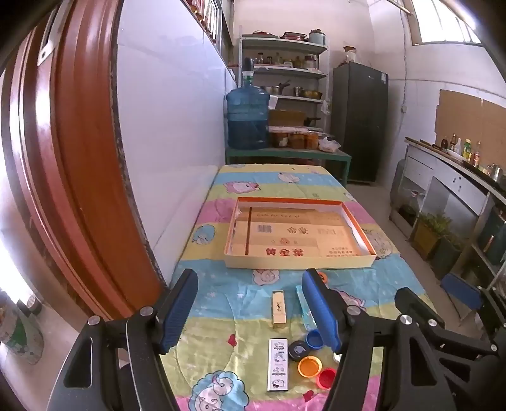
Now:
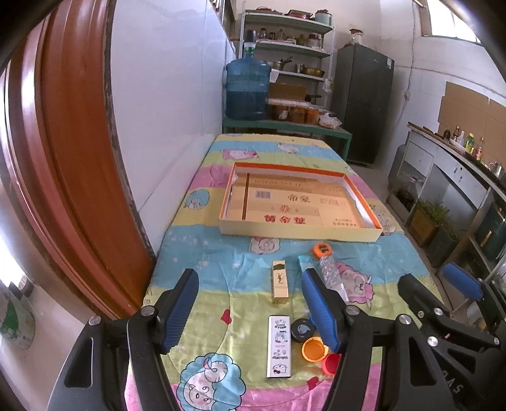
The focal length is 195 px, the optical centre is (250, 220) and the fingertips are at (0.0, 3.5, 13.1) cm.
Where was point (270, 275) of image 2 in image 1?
[270, 303]
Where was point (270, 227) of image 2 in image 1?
[271, 260]
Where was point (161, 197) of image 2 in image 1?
[171, 235]
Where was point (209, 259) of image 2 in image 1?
[216, 290]
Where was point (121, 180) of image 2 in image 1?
[135, 223]
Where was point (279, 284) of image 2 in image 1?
[278, 312]
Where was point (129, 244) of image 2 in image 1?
[144, 276]
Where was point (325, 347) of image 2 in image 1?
[319, 364]
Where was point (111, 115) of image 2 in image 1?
[124, 167]
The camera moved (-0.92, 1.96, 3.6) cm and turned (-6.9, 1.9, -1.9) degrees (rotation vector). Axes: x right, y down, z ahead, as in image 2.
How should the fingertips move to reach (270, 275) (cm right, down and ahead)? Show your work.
Match in image 1: (270, 303)
Lens distortion: small
With the camera's turn undone = (270, 303) rotated by (6.9, -1.9, 1.9) degrees = (261, 277)
Parallax in x = 261 - 270 = -9 px, too small to triangulate
Depth ≈ 26.5 cm
Right of the camera ≈ 2.9 cm
Down from the camera ≈ 7.7 cm
From the fingertips = (right, down, depth) - fingertips = (2.9, 7.7, 26.5) - (0.0, 3.5, 13.1) = (2.9, 4.2, 13.4) cm
Between the fingers? no
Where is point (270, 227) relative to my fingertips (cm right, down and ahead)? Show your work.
Match in image 1: (271, 260)
Lens distortion: small
With the camera's turn undone = (271, 260) rotated by (6.9, -1.9, 1.9) degrees = (263, 236)
Parallax in y = 236 - 227 = 9 px, too small to triangulate
Depth ≈ 30.6 cm
Right of the camera = (x - centre x) * depth / focal length = (270 - 250) * 30.6 / 195 = 3.1 cm
Down from the camera = (y - centre y) * depth / focal length = (227 - 220) * 30.6 / 195 = 1.1 cm
From the fingertips = (right, down, depth) - fingertips = (3.1, 1.1, 30.6) - (0.0, 3.5, 13.1) = (3.1, -2.4, 17.5) cm
Between the fingers? no
